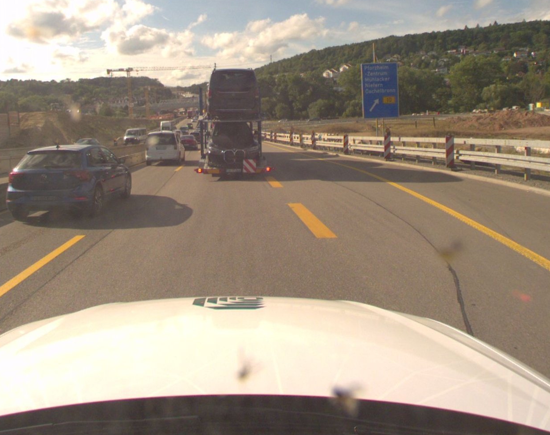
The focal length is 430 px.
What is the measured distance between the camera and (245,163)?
14.1 metres

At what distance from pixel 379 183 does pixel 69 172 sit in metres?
8.53

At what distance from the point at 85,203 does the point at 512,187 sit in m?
10.3

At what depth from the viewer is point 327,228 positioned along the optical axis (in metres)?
7.15

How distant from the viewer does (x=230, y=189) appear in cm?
1220

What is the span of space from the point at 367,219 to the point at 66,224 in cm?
540

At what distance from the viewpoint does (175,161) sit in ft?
72.5

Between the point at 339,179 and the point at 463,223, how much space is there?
6.61m

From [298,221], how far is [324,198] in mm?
2699

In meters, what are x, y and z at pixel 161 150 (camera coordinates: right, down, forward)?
(-5.88, -3.34, 21.50)

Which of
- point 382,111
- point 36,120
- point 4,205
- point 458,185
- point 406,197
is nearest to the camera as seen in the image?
point 4,205

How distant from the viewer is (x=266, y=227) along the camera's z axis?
23.8ft

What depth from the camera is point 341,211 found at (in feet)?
28.3

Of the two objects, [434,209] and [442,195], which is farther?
[442,195]

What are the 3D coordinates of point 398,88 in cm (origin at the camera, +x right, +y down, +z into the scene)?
(675, -698, 2371)

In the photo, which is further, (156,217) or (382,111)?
(382,111)

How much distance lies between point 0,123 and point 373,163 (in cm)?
4502

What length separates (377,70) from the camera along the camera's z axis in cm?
2338

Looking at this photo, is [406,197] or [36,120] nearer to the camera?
[406,197]

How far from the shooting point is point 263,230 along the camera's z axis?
6.99 meters

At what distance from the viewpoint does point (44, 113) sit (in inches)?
2268

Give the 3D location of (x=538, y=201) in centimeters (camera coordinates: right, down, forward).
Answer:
(529, -40, 957)

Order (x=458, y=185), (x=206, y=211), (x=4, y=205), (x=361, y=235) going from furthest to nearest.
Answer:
(x=458, y=185), (x=206, y=211), (x=4, y=205), (x=361, y=235)
